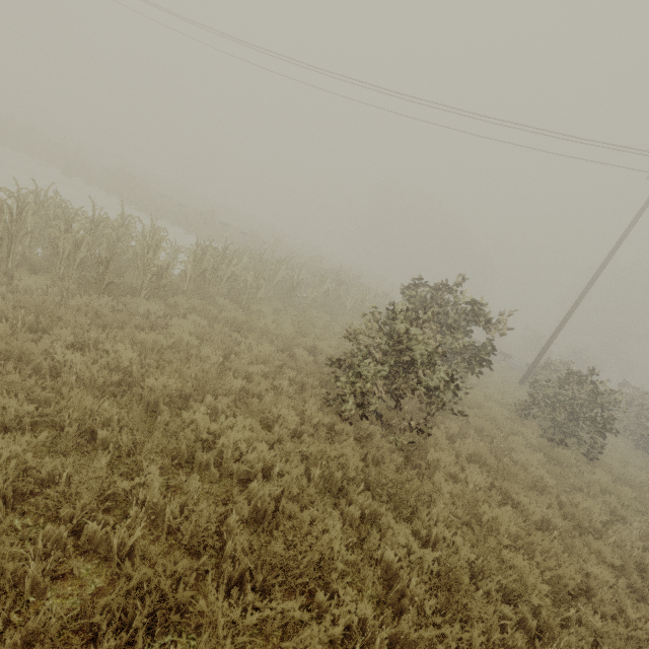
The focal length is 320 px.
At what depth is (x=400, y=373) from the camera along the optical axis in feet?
21.6

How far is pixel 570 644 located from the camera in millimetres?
3729

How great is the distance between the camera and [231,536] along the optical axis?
3.55 metres

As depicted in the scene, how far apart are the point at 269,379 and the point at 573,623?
5856 millimetres

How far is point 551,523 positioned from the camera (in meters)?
6.41

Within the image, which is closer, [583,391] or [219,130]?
[583,391]

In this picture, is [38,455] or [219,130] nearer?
[38,455]

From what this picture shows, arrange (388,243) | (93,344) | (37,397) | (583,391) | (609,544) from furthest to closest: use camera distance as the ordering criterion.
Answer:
(388,243) > (583,391) > (609,544) > (93,344) > (37,397)

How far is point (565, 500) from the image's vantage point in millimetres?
7500

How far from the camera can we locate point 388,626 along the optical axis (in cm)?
330

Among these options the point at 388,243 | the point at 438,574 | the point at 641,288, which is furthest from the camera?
the point at 388,243

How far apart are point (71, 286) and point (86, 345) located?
2.22 metres

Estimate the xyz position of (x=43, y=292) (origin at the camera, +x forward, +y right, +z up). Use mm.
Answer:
(6199, -5376, 610)

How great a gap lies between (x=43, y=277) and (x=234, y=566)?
6.56 m

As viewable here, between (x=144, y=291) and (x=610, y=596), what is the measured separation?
10.8 metres

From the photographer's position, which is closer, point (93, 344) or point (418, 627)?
point (418, 627)

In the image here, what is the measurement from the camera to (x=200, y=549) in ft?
11.0
